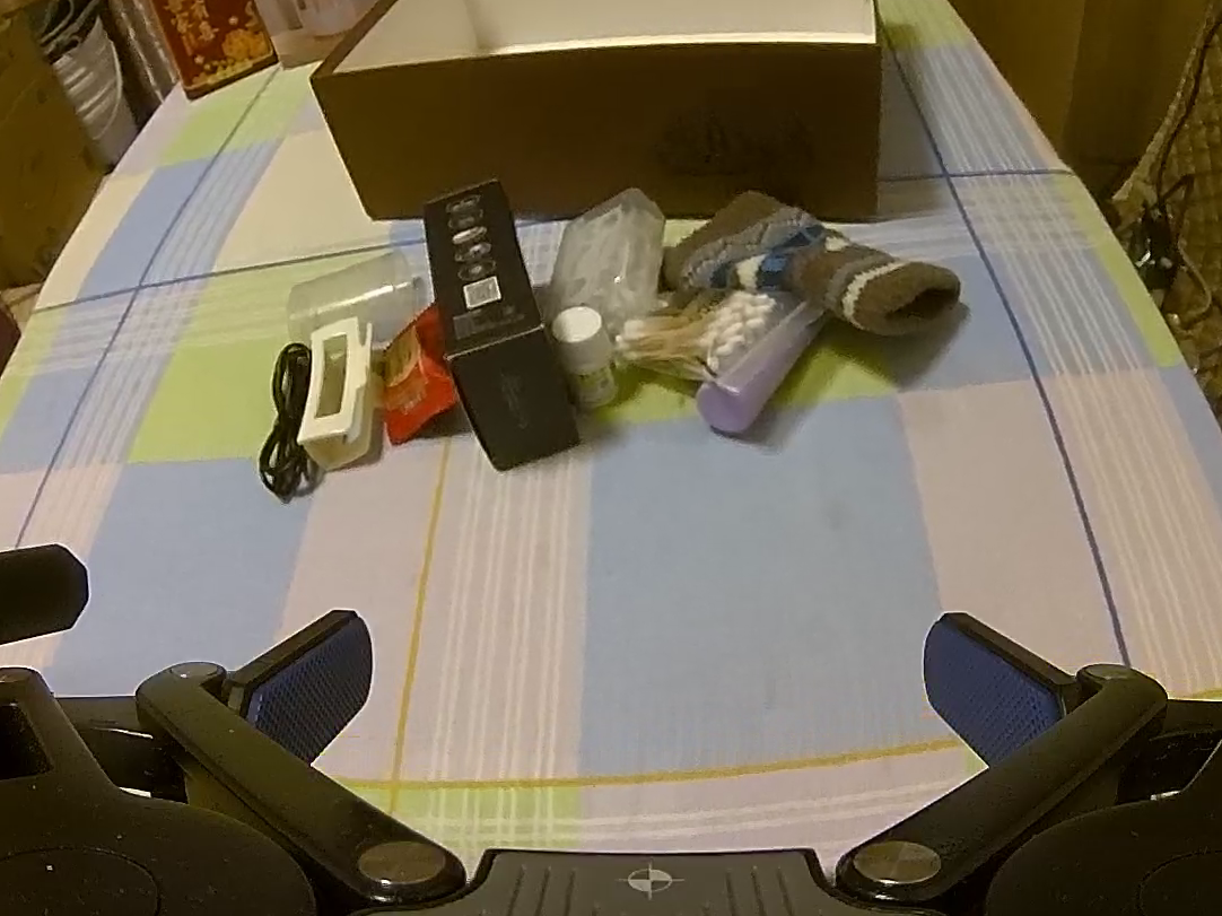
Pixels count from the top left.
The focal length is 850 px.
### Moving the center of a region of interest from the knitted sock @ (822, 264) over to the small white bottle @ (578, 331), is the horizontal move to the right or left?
left

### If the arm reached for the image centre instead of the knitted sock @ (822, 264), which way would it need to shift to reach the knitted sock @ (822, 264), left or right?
right

